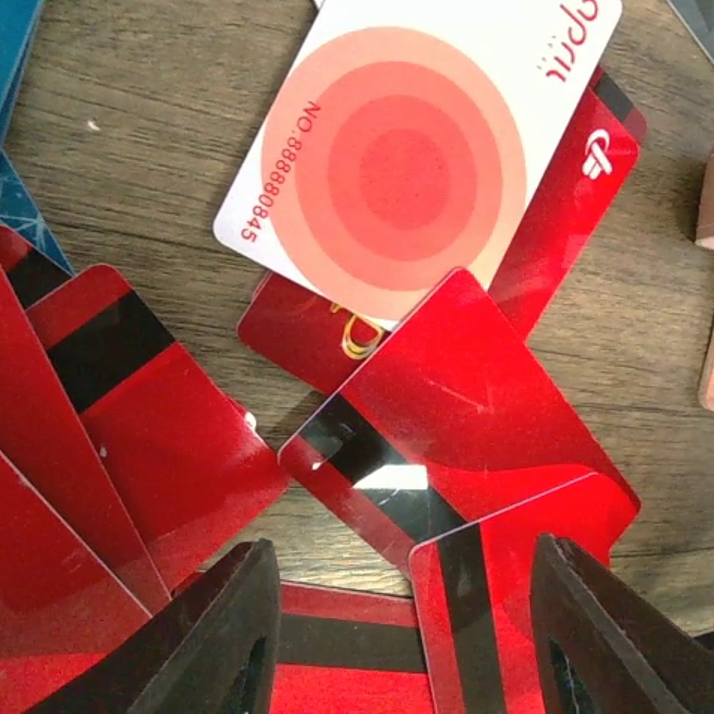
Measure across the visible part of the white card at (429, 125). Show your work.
True span ≈ 5.4 cm
Endpoints: (296, 59), (539, 180)
Span in pixels = √((539 - 296)² + (180 - 59)²) = 271 px
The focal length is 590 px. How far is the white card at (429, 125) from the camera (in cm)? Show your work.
Distance from the camera = focal length · true span / span in pixels = 590 · 5.4 / 271 = 11.8 cm
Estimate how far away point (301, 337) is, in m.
0.11
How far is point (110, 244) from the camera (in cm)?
9.7
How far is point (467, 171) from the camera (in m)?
0.12
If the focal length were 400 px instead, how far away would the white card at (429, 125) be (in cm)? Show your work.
Distance from the camera = focal length · true span / span in pixels = 400 · 5.4 / 271 = 8.0 cm
